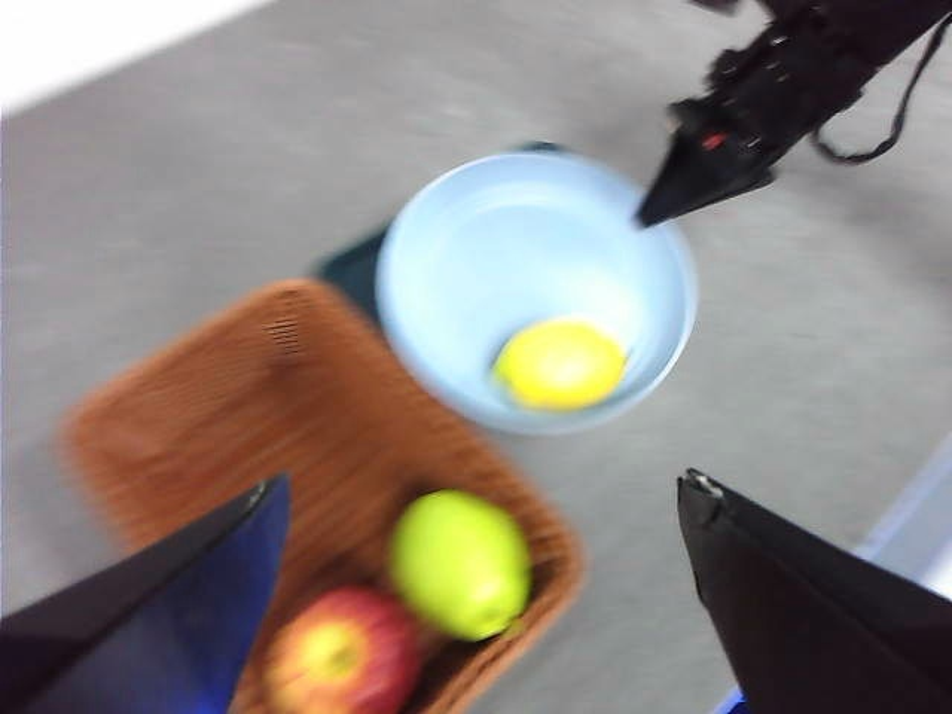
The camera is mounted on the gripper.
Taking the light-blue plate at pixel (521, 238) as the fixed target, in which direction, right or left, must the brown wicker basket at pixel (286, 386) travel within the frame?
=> right
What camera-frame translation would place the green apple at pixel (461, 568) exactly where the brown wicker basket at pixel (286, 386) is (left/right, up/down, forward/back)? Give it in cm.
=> 13.7 cm left / 9.2 cm up / 14.3 cm forward
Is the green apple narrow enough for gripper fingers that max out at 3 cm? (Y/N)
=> N
